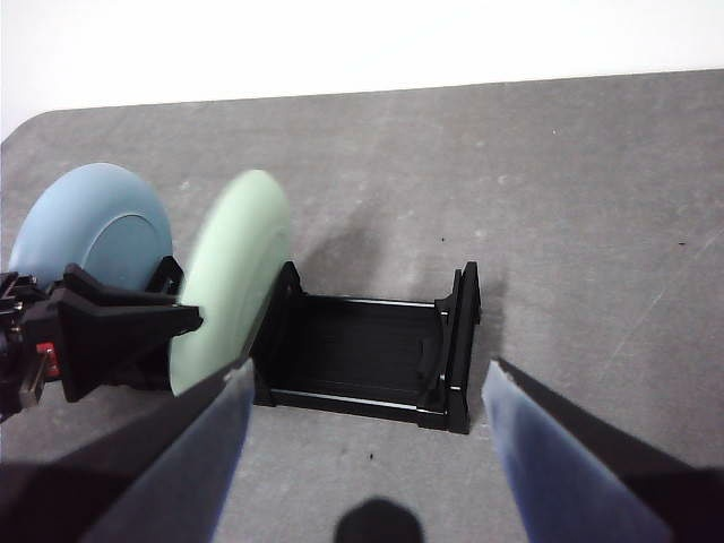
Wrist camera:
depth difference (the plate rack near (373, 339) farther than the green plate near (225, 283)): 151 mm
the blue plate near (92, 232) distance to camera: 390 mm
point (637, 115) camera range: 603 mm
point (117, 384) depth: 506 mm
